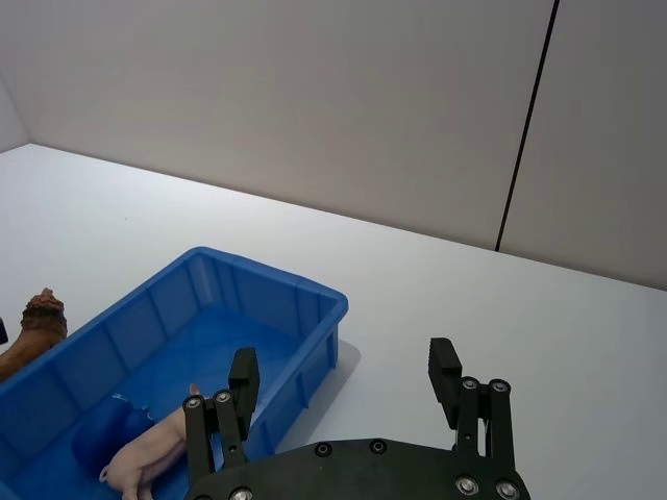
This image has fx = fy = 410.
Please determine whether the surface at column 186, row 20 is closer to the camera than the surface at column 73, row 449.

no

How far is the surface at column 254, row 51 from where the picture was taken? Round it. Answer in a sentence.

I'd estimate 53 cm.

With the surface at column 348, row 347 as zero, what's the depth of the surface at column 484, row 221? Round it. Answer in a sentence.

Depth difference is 11 cm.

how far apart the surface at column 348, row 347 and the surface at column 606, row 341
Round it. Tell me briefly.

Somewhere around 25 cm.

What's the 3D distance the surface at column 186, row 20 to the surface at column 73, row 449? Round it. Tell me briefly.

About 52 cm apart.

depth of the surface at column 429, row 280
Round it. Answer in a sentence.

It's roughly 47 cm from the lens.

